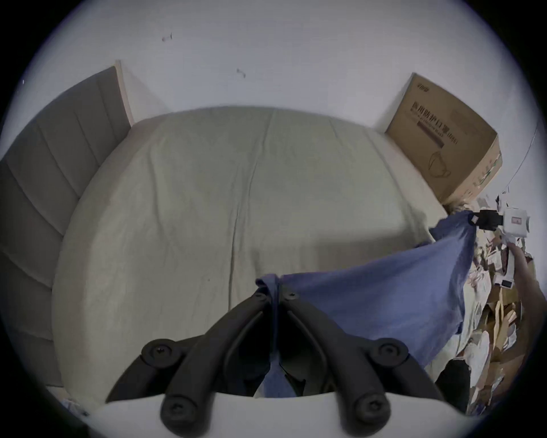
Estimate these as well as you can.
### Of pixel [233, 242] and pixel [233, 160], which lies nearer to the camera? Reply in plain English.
It looks like pixel [233, 242] is nearer.

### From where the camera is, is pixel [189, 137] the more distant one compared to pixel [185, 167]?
Yes

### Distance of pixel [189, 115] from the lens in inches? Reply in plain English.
Depth: 21.5 inches.

